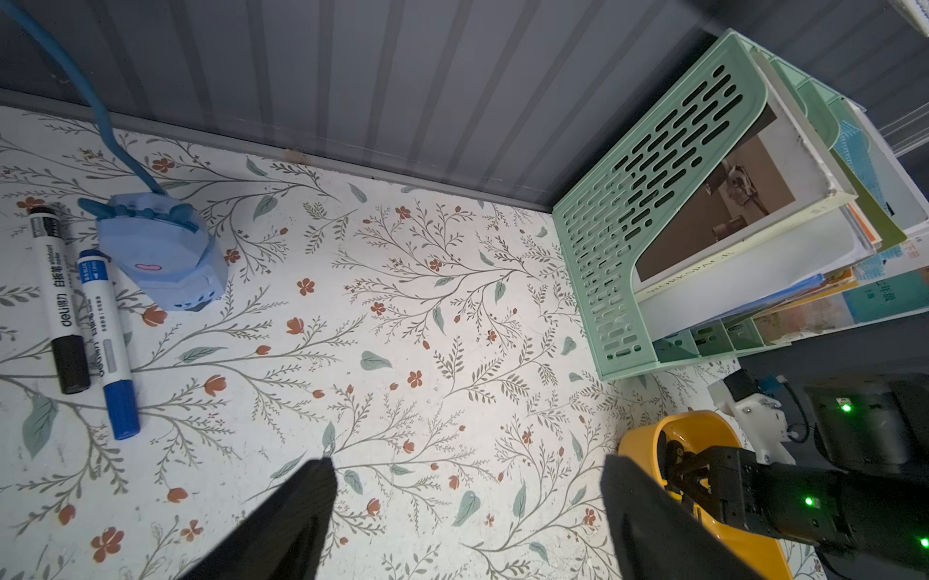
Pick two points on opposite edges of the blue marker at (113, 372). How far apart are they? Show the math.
Physical span ≈ 14.1 cm
Opposite edges: (89, 250), (127, 438)
Span in the image = √((127 − 89)² + (438 − 250)²) = 192 px
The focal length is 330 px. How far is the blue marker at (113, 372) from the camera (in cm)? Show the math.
Depth = focal length × physical span / span in the image = 330 × 14.1 / 192 = 24.2 cm
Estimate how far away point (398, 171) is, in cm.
45.0
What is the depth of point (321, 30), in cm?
28.9
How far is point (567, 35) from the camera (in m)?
0.312
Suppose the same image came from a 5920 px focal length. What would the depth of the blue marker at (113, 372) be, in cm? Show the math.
Depth = focal length × physical span / span in the image = 5920 × 14.1 / 192 = 434.8 cm
